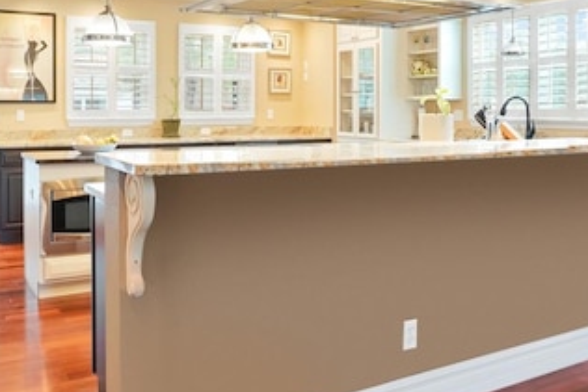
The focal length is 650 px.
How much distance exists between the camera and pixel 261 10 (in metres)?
3.05

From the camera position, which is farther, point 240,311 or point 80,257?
point 80,257

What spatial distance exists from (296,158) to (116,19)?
3.08m

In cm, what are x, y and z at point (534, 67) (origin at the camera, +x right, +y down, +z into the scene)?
(210, -113, 571)

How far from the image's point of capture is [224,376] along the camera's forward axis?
2376mm

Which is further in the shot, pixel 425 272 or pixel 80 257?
pixel 80 257

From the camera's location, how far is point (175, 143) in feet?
21.2

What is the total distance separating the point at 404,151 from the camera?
8.56ft

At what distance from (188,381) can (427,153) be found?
1.21 meters

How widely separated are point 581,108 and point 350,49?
8.52ft

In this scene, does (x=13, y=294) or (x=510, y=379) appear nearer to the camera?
(x=510, y=379)

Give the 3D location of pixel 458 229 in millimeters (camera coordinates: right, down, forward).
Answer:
(721, 138, 2945)

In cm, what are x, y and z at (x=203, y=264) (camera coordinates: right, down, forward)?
(-31, 23, 228)

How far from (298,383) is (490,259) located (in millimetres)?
1096

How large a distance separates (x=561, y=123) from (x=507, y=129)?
221cm

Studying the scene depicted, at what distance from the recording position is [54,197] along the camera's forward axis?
4192mm

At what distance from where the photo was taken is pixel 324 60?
7.67 meters

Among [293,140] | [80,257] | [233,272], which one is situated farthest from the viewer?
[293,140]

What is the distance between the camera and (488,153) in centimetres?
269

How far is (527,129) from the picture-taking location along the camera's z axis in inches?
220

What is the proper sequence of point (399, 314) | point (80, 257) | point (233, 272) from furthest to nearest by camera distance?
1. point (80, 257)
2. point (399, 314)
3. point (233, 272)

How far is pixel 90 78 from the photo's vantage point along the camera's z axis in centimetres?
672

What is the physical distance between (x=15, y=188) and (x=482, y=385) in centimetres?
456
